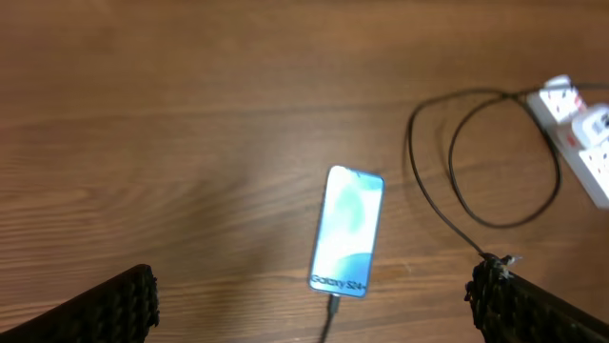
[request] Horizontally speaking, is the phone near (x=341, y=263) right of the tool tip?
[reply] yes
[request] Please estimate how far the phone lies ahead of the gripper tips along its pointing axis. Give it in cm.
[reply] 23.1
